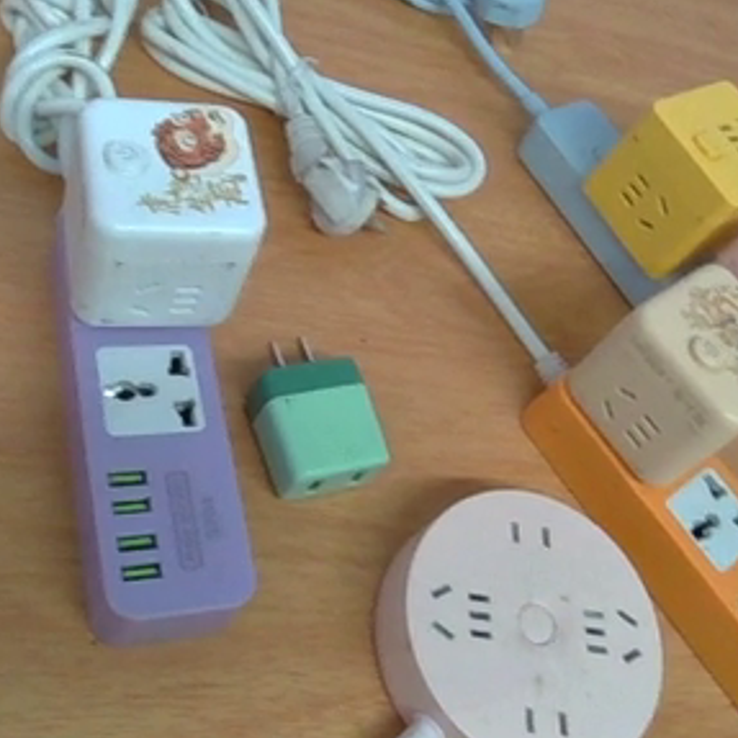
The width across the green adapter works out to 4.5 cm.
